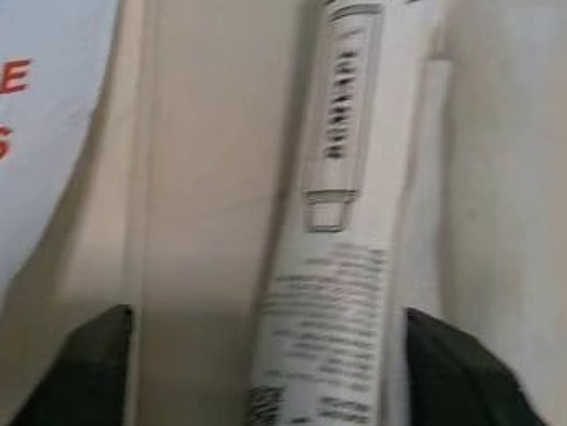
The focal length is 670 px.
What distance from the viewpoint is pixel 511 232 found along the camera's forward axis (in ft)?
0.395

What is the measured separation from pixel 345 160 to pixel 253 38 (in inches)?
1.75

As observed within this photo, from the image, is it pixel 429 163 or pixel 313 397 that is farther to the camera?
pixel 429 163

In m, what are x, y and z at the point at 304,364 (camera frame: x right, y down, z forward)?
(0.003, 0.022, 0.096)

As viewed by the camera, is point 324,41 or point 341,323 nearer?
point 341,323

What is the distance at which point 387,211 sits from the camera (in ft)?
0.349

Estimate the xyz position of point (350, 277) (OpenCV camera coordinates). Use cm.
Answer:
(1.0, 1.0, 10.1)

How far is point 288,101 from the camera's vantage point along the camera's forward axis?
0.133 metres

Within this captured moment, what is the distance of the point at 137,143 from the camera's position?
118 mm

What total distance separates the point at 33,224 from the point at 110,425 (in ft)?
0.109

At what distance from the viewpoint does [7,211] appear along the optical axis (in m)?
0.098

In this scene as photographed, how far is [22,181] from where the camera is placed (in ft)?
0.331

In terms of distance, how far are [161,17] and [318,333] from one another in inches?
3.00

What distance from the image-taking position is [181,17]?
0.456 feet

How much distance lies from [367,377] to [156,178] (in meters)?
0.056

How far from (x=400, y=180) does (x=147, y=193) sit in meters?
0.046

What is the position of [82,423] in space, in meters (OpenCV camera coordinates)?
(-0.023, 0.024, 0.072)

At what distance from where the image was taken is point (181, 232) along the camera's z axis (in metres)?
0.121

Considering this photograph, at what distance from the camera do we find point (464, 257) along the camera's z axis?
0.386 feet

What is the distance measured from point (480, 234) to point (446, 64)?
35 millimetres
